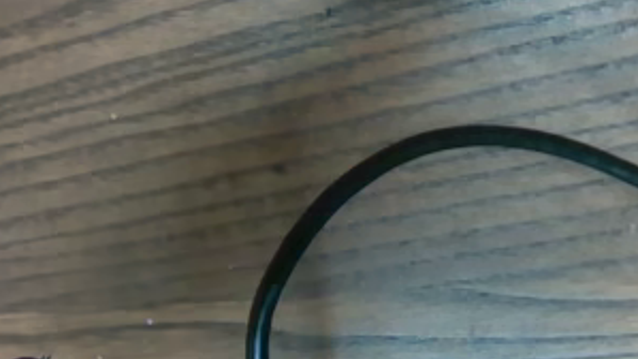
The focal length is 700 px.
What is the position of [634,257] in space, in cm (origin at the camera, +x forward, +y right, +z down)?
(17.8, 8.5, 2.1)

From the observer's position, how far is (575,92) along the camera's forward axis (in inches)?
6.73

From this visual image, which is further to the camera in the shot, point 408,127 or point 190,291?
point 190,291

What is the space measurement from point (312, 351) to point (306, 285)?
0.78 inches

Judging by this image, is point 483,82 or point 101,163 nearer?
point 483,82

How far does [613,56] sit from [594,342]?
78 millimetres

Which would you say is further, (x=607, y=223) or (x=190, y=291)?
(x=190, y=291)

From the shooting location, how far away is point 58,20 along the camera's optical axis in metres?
0.188

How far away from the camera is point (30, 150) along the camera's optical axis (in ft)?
0.647

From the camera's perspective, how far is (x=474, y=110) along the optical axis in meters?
0.176

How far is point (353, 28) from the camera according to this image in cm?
17.6

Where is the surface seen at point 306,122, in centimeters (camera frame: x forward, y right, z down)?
(18.4, -0.3, -1.5)

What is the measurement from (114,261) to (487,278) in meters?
0.103

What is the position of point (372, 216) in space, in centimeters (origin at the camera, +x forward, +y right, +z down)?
(18.7, 1.5, 1.0)

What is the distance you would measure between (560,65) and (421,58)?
0.116 ft

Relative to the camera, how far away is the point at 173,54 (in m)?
0.185

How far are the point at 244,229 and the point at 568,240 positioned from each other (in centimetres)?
8.8

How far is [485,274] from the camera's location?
0.609 ft

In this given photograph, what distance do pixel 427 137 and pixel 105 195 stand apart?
0.089 meters

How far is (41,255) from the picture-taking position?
0.204 meters

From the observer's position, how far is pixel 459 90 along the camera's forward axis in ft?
0.576
